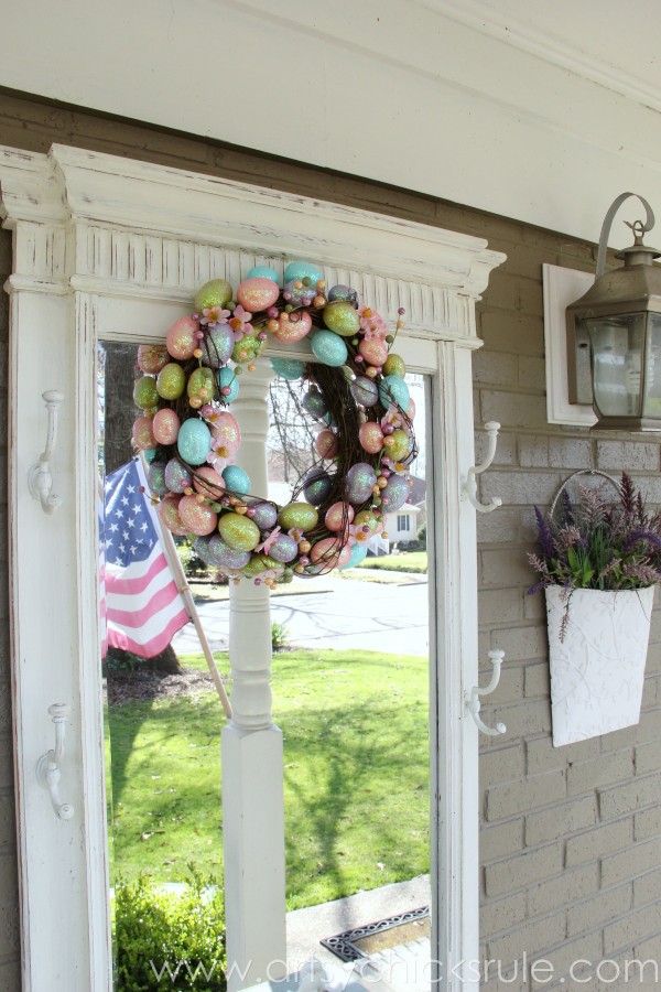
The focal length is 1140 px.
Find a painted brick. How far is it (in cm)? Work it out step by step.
Position in the image: (522, 870)
Endpoints: (485, 885), (561, 854)
Size in pixels = √((561 − 485)² + (885 − 854)²) = 82 px
Real size ≈ 14.4 cm
Distance = focal length × real size / size in pixels = 1140 × 14.4 / 82 = 200.2 cm
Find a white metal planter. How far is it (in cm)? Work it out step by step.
Position in the image: (596, 659)
Endpoints: (584, 740), (606, 592)
Size in pixels = √((606 − 584)² + (740 − 592)²) = 150 px
Real size ≈ 27.0 cm
Distance = focal length × real size / size in pixels = 1140 × 27.0 / 150 = 205.2 cm
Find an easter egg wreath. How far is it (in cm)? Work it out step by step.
Position in the image: (329, 398)
Endpoints: (268, 268), (283, 581)
Size in pixels = √((283 − 268)² + (581 − 268)²) = 313 px
Real size ≈ 45.1 cm
Distance = focal length × real size / size in pixels = 1140 × 45.1 / 313 = 164.3 cm
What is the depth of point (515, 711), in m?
2.000
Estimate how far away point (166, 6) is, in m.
1.656
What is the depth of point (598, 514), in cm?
205.0
